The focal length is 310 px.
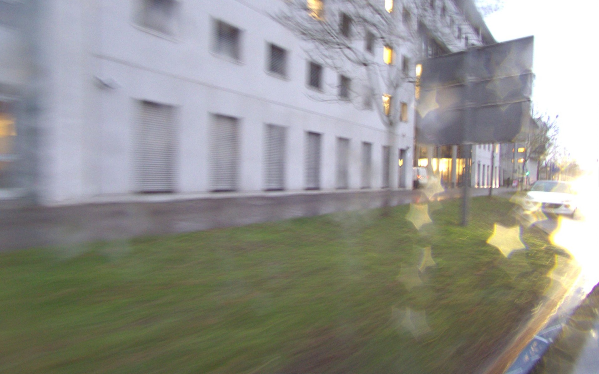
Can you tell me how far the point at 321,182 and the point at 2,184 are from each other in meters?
12.5

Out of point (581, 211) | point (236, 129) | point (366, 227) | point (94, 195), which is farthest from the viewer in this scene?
point (581, 211)

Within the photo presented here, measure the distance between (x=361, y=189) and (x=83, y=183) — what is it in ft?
48.8

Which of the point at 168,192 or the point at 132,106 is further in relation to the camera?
the point at 168,192

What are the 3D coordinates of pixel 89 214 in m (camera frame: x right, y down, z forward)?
(-4.74, 0.69, 7.10)

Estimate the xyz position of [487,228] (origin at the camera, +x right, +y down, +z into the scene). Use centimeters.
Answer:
(501, 113, 807)

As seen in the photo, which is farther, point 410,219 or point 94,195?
point 94,195

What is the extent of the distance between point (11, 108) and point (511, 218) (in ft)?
50.9

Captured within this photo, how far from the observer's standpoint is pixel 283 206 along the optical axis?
10.0 m

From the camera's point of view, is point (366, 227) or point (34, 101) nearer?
point (366, 227)

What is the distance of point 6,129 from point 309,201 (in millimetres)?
9072

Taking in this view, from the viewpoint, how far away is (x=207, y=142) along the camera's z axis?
11547 millimetres

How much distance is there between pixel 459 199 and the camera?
47.9 ft

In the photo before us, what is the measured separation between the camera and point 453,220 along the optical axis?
8.57 metres

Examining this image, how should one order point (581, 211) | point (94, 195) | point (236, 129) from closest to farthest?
1. point (94, 195)
2. point (236, 129)
3. point (581, 211)

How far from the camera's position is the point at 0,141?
7.72 meters

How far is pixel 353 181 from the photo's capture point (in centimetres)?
1883

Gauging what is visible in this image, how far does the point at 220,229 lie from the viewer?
19.0 feet

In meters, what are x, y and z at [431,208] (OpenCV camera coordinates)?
(4.77, 0.84, 10.84)

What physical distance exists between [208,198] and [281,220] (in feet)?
17.7

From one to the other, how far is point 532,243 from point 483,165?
4159 cm

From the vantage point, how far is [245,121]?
12.8 m

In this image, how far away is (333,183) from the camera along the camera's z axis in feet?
56.9
